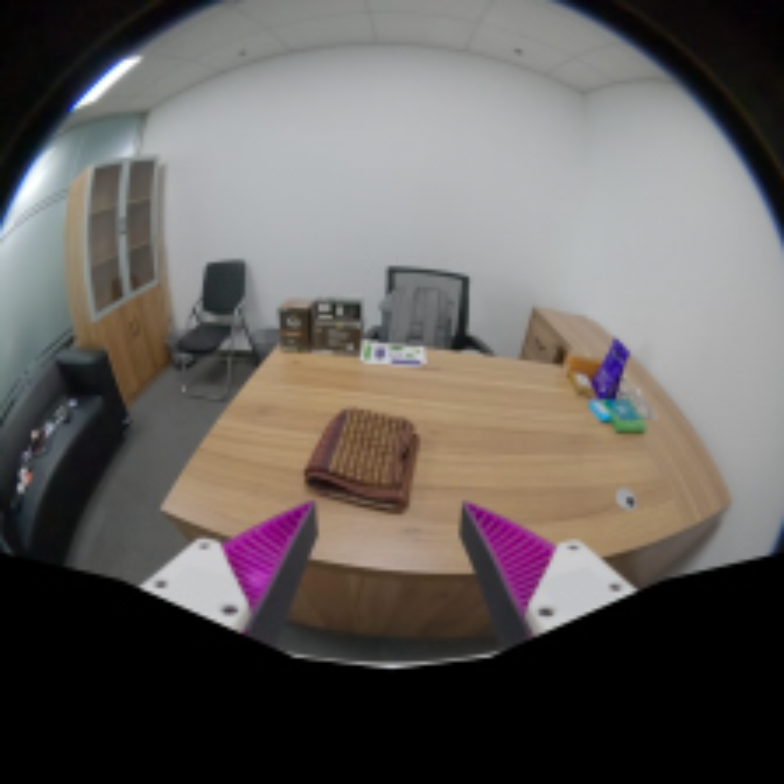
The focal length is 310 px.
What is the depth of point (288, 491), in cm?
49.0
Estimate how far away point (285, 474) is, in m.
0.520
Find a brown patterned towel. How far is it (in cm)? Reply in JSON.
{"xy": [365, 460], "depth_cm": 52.7}
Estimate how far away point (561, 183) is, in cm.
143.9
